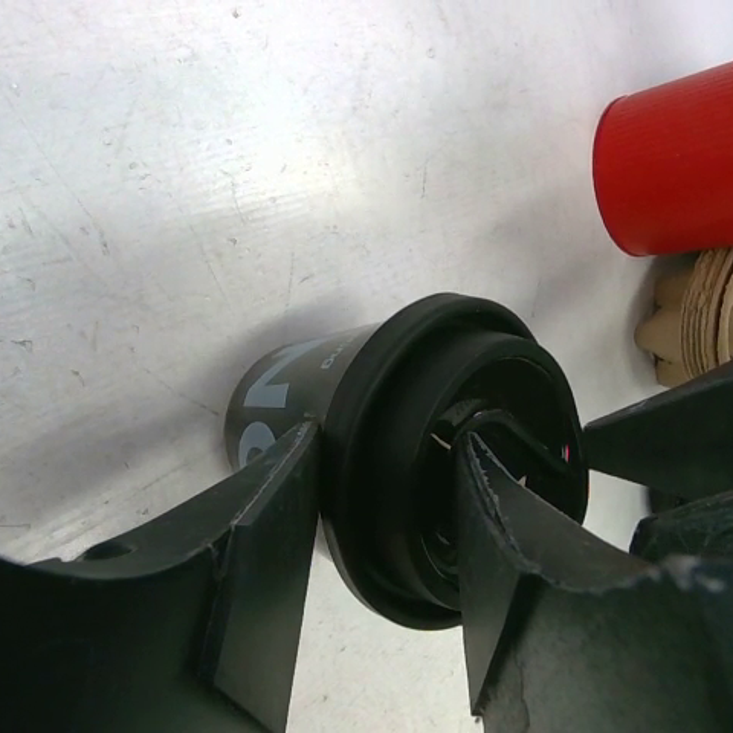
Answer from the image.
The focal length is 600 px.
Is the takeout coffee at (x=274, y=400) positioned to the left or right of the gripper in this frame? left
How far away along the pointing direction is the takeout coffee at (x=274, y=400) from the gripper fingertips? roughly 2.8 cm
